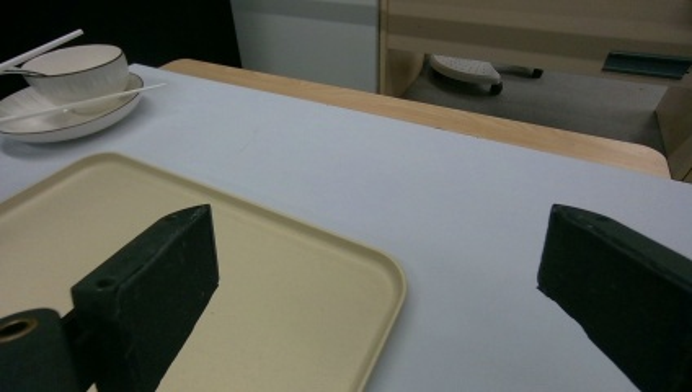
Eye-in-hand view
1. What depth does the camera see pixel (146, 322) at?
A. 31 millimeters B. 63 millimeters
B. 63 millimeters
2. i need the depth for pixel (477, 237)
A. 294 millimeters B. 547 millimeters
A. 294 millimeters
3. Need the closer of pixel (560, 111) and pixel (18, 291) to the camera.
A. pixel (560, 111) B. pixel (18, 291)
B. pixel (18, 291)
